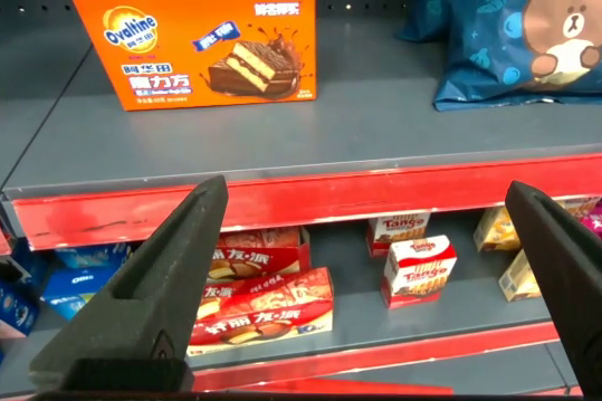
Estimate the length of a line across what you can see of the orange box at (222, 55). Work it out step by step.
Actual size ~ 18.3 cm
Endpoints: (98, 55), (315, 55)
Size in pixels = 315 - 98 = 217 px
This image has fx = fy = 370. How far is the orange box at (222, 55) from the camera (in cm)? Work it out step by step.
Distance from the camera = focal length * actual size / size in pixels = 370 * 18.3 / 217 = 31.2 cm
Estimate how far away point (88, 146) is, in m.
0.306
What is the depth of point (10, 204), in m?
0.266
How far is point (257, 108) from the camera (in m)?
0.362
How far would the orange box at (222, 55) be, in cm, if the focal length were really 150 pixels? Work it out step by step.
Distance from the camera = focal length * actual size / size in pixels = 150 * 18.3 / 217 = 12.6 cm
